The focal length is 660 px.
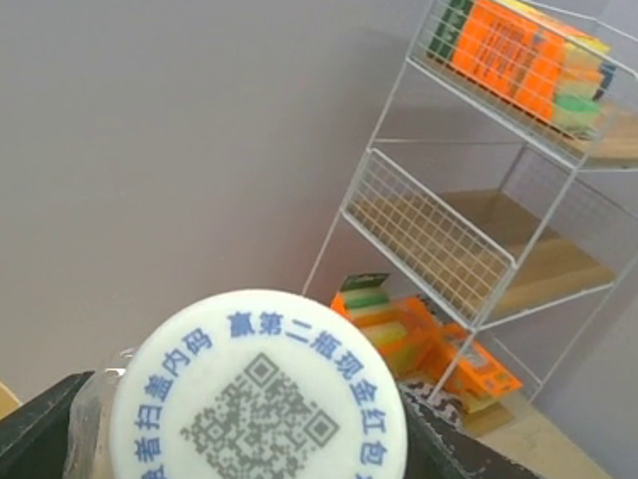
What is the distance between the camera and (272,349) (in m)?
0.097

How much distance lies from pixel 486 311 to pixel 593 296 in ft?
1.440

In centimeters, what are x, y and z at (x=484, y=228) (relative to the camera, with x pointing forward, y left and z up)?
(78.4, -19.1, 1.2)

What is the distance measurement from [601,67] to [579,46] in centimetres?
5.0

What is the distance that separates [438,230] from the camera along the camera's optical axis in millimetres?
678

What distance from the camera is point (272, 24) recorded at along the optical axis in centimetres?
58.0

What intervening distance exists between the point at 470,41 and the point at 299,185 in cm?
23.1

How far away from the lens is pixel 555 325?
1001mm

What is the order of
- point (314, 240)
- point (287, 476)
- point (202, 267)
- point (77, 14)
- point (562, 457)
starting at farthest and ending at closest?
point (562, 457), point (314, 240), point (202, 267), point (77, 14), point (287, 476)

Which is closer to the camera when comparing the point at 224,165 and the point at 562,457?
the point at 224,165

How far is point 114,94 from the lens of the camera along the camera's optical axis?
515 mm

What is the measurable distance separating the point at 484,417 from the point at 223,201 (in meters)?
0.477

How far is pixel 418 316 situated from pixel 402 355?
0.224 feet

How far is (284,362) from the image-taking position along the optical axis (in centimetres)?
9.6

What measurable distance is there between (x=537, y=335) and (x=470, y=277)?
0.448m

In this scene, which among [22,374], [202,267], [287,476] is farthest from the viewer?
[202,267]

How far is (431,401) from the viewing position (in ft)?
2.747

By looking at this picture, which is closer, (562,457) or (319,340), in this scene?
(319,340)

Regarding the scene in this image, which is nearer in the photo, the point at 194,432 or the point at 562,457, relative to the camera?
the point at 194,432

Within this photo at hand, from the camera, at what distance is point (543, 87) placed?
1.825 feet

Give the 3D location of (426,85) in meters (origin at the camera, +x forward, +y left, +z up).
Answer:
(0.740, -0.116, 0.166)

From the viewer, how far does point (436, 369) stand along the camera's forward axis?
903mm

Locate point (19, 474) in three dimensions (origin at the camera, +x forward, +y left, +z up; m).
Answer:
(0.094, 0.045, -0.035)
